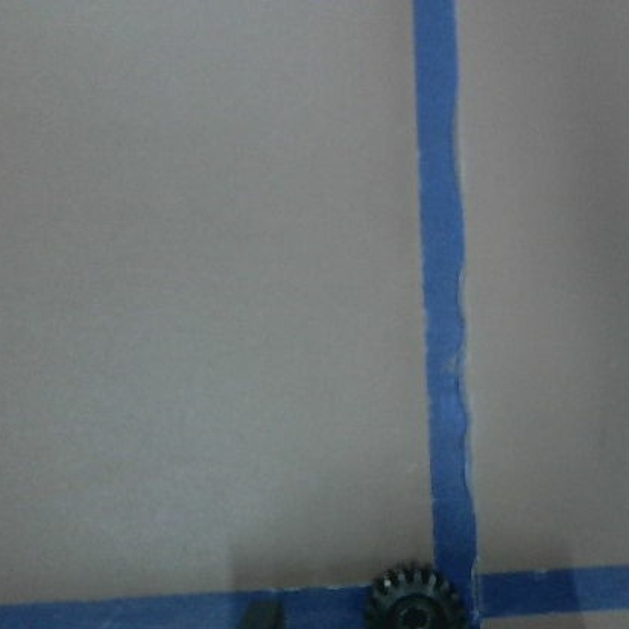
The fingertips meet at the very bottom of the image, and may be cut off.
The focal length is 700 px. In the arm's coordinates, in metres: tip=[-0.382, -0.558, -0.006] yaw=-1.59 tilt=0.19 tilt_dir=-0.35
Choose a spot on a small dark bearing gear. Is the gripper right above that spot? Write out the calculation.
Small dark bearing gear: at (414, 608)
Spot straight below the gripper: (464, 620)
Gap right in the picture ≈ -0.011 m
Gap up in the picture ≈ 0.005 m
Picture right, in the arm's axes = (cos(yaw), sin(yaw)) = (cos(-1.59), sin(-1.59)) = (-0.019, -1.000)
Picture up, in the arm's axes = (-sin(yaw), cos(yaw)) = (1.000, -0.019)
Move = gap right * picture right + gap up * picture up = -0.011 * (-0.019, -1.000) + 0.005 * (1.000, -0.019) = (0.005, 0.011) m
Target = tip + move = (-0.382, -0.558) + (0.005, 0.011) = (-0.377, -0.547) m
Distance to move = sqrt(0.005^2 + 0.011^2) = 0.012 m
Lined up (within 0.02 m)? 0.012 < 0.02, so yes
